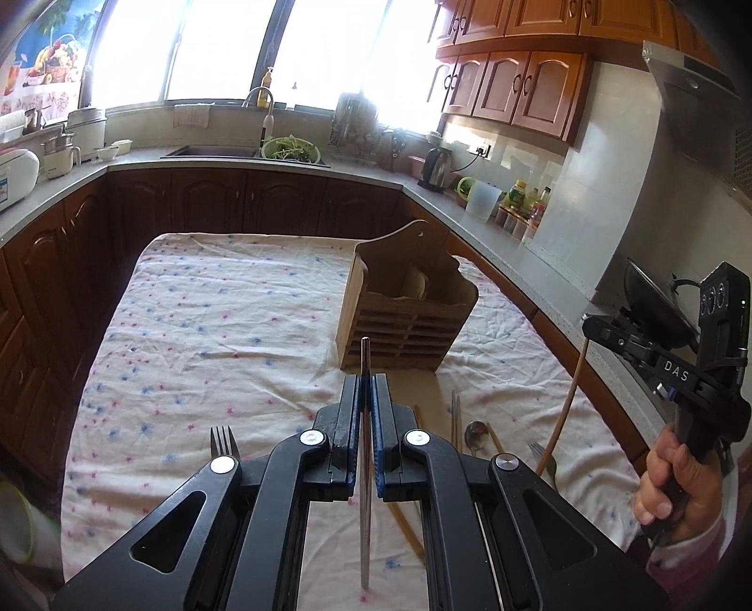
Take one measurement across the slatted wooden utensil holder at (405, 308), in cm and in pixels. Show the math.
True size ≈ 18.8 cm
Edge pixels: (405, 368), (409, 223)
Size in the image = √((409 − 405)² + (368 − 223)²) = 145 px
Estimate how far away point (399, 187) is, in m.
1.30
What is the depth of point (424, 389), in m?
0.37
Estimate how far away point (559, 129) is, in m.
0.72
